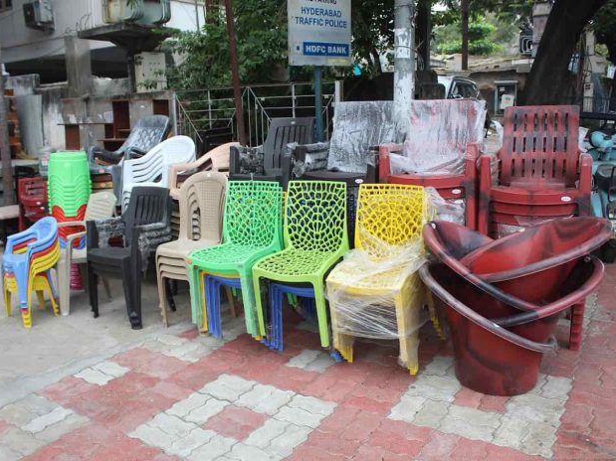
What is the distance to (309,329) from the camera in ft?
14.4

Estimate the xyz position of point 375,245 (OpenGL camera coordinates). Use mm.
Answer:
(453, -103, -4017)

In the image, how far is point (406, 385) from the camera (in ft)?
11.5

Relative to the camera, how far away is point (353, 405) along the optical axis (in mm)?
3301

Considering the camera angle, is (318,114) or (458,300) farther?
(318,114)

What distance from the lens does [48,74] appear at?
1972 cm

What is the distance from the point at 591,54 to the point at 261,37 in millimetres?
12382

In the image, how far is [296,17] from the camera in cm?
557

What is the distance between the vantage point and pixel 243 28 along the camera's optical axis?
8.78m

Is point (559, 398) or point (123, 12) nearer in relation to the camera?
point (559, 398)

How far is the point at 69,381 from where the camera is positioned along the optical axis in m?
3.68

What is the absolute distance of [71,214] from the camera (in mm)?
5693

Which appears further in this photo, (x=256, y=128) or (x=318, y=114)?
(x=256, y=128)

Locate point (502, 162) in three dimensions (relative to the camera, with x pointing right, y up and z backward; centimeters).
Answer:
(152, 53, -473)

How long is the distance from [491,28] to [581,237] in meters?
34.2

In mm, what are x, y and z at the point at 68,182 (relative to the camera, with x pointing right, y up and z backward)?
(-2298, 462, -5669)

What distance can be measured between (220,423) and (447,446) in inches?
46.1

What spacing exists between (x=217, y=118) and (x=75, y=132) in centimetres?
353

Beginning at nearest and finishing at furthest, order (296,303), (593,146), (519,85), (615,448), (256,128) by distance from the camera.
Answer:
(615,448), (296,303), (593,146), (256,128), (519,85)

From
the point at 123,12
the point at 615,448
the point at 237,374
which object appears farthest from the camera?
the point at 123,12

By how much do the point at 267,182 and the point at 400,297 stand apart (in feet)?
5.17

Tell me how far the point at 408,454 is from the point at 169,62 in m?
8.96

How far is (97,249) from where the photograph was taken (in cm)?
464
